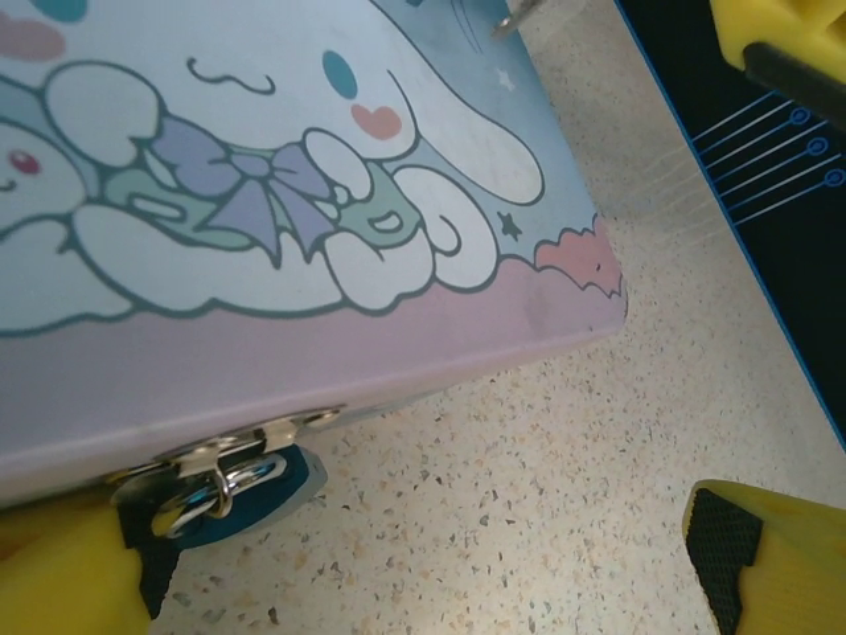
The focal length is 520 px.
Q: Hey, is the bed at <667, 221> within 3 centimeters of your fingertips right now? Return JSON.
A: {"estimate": null}
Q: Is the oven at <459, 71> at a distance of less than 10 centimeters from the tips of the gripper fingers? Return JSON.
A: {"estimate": null}
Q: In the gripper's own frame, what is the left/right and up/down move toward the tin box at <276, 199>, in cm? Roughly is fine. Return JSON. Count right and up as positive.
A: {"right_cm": -2, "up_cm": 6}
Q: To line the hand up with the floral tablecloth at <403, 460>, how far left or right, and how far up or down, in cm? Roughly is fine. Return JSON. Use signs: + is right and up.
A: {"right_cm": null, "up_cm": null}
